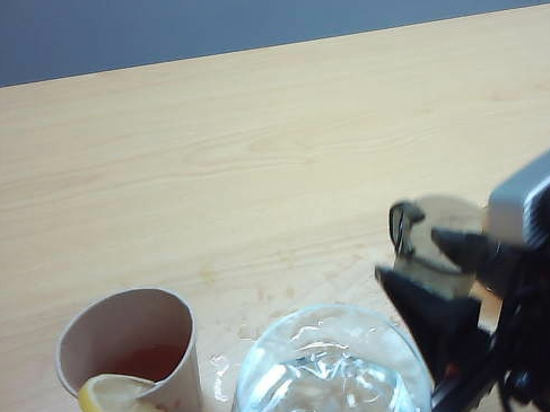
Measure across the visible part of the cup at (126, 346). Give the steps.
Physical span ~ 7.9 cm
Opposite edges: (71, 322), (198, 377)
Span in pixels = sqrt((198 - 71)**2 + (377 - 322)**2) = 138 px
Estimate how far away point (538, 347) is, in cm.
25.3
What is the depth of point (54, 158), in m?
0.522
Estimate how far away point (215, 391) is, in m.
0.374
